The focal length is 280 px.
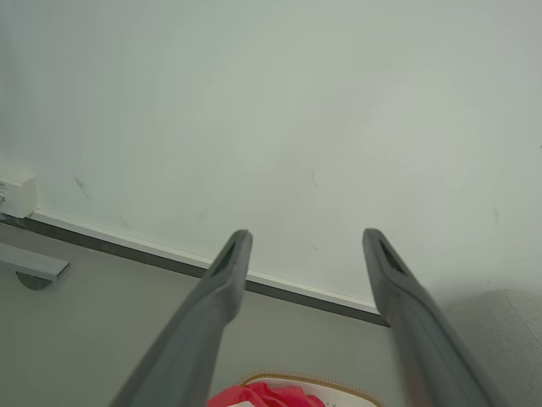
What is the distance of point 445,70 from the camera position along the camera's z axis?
454 millimetres

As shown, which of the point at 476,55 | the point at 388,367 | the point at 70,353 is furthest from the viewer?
the point at 388,367

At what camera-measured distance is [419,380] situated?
0.185 feet

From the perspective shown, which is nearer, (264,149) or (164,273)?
(264,149)

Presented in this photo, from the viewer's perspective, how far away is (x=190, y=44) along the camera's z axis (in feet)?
1.598

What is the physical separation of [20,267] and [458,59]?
89.6 cm

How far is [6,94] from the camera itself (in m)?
0.564

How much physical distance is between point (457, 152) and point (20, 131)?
2.925 feet

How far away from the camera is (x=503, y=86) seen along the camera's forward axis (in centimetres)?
45.2

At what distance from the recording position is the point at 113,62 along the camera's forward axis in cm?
51.5

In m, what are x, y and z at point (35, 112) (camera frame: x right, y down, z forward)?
(-0.461, -0.178, 0.576)

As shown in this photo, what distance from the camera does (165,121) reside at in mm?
557

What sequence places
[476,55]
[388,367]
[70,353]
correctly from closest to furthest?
[476,55], [70,353], [388,367]

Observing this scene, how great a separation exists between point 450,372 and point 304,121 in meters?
0.513

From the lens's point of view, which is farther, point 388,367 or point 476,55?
point 388,367

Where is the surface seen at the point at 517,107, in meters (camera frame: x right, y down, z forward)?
(0.462, -0.182, 0.465)

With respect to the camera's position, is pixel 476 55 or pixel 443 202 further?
pixel 443 202

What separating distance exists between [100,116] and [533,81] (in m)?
0.813

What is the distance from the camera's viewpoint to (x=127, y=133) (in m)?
0.578

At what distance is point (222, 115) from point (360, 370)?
0.671m

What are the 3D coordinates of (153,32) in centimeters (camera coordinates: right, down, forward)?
(-19.5, -28.6, 48.5)

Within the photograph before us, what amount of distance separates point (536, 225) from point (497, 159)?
22.7 centimetres

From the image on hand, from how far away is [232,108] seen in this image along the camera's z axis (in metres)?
0.530
